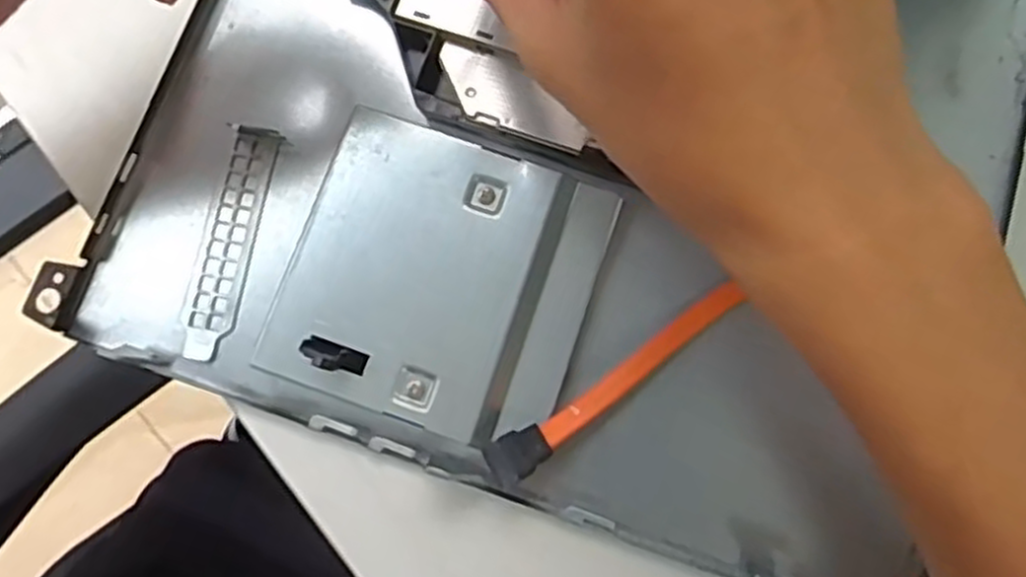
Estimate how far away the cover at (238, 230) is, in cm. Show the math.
Edge pixels: (258, 128), (197, 361)
Actual span ≈ 8.5 cm
Span in pixels = √((258 − 197)² + (361 − 128)²) = 241 px
Focal length ≈ 750 px
Distance = focal length × actual span / span in pixels = 750 × 8.5 / 241 = 26.5 cm
